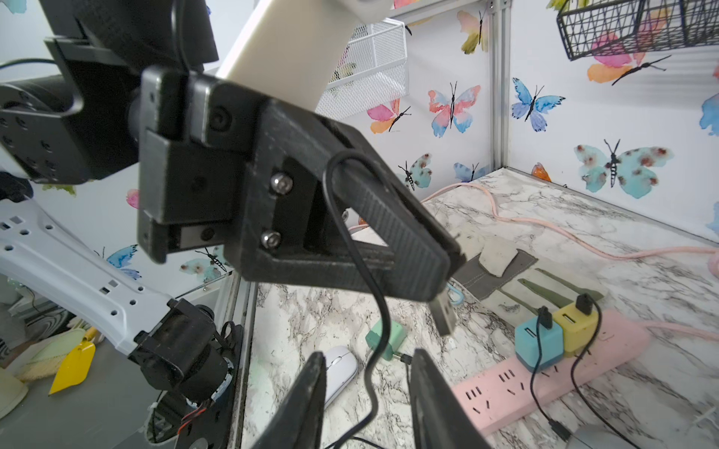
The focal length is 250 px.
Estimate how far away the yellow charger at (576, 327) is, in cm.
26.4
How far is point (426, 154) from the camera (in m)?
0.694
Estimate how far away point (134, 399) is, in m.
0.424
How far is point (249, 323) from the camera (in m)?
0.497
